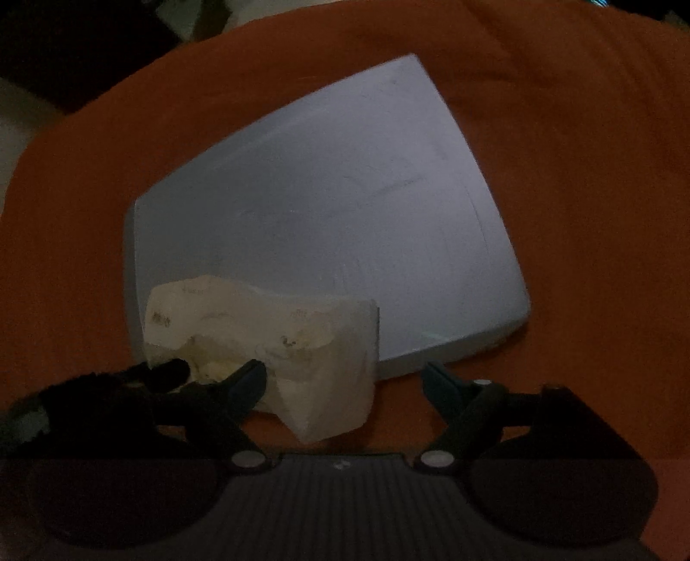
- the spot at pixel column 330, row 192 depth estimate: 22 cm
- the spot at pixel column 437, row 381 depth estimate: 11 cm
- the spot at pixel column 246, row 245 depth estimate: 23 cm
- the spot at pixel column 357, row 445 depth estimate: 21 cm
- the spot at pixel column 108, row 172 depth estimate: 35 cm
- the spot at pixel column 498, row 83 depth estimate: 22 cm
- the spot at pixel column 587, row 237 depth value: 20 cm
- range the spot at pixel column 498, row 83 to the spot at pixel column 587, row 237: 16 cm
